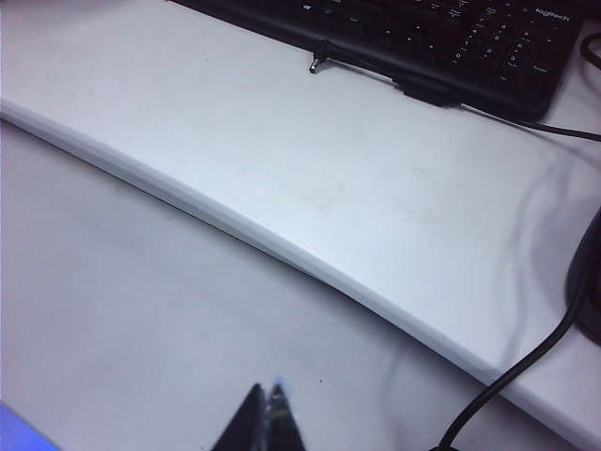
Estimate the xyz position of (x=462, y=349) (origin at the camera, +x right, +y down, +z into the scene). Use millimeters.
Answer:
(75, 59, 204)

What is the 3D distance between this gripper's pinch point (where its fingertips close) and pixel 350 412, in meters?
0.152

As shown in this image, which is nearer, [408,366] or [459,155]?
[408,366]

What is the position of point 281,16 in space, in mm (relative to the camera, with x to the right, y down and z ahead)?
(-22, -181, 374)

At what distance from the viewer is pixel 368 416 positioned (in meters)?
0.228

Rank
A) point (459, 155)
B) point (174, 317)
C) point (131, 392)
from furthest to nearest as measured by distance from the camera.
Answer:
1. point (459, 155)
2. point (174, 317)
3. point (131, 392)

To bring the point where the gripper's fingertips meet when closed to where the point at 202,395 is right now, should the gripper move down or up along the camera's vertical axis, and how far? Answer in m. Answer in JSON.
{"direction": "down", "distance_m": 0.055}

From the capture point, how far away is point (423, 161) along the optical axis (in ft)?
0.944

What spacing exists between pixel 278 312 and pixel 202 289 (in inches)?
1.98

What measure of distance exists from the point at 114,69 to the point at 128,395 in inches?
9.51

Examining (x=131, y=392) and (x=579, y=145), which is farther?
(x=579, y=145)

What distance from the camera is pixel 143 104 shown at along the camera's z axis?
30.8 centimetres

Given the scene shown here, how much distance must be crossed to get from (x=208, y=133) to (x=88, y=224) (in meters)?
0.103

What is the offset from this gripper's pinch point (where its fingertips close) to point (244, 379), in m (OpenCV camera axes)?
(-0.025, 0.048, 0.141)

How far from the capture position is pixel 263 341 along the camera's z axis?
25.1cm

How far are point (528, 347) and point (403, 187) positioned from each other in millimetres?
114

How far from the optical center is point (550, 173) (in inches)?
11.34

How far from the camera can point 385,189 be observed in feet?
0.881

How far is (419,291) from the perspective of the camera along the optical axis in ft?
0.728

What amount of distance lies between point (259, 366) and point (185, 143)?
0.497ft

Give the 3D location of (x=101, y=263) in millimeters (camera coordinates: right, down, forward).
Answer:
(-131, 25, 276)

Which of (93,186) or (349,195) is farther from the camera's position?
(93,186)

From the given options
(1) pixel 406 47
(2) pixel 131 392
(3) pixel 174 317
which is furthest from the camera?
(1) pixel 406 47

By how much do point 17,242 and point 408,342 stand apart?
258mm

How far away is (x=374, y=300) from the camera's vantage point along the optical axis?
0.723 ft

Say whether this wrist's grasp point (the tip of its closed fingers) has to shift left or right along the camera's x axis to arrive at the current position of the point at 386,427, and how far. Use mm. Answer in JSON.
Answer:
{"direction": "right", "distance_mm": 51}

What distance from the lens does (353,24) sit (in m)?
0.364
